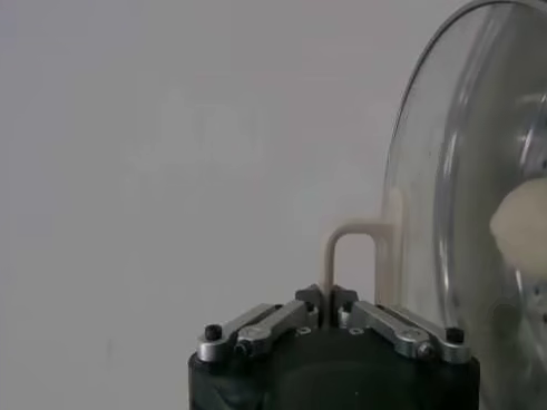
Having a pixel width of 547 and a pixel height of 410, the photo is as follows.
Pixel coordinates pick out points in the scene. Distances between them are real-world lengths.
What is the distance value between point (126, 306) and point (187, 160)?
0.755 feet

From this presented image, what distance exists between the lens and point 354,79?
0.525m

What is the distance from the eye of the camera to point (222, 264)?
541mm

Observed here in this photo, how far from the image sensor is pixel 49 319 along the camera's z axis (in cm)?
55.6

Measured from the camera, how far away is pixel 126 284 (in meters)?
0.550

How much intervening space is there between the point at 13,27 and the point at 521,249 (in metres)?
0.689

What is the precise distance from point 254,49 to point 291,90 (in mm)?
79

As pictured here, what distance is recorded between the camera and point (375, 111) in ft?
1.722

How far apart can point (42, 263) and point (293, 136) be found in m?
0.408

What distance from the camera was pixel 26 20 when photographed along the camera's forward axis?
553mm

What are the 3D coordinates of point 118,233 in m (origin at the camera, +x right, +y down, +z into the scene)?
(-0.223, 0.041, 0.550)

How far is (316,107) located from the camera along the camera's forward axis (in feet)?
1.729

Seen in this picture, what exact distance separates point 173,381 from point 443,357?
19.68 inches

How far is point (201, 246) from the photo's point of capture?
54.3cm

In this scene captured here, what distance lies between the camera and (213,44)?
53.5 cm

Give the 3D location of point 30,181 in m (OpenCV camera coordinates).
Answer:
(-0.350, -0.034, 0.557)

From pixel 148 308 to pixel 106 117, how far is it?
0.928 feet

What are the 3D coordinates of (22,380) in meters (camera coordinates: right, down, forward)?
(-0.362, 0.254, 0.557)
